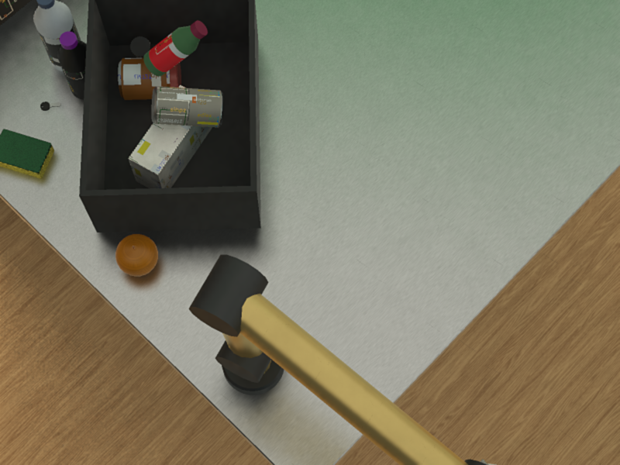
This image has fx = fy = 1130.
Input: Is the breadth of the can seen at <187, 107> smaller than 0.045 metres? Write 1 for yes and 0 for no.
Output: 0
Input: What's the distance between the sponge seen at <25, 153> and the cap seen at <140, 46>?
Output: 0.3 metres
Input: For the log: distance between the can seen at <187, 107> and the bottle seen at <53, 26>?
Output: 0.3 metres
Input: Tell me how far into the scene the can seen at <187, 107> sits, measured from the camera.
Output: 2.0 metres
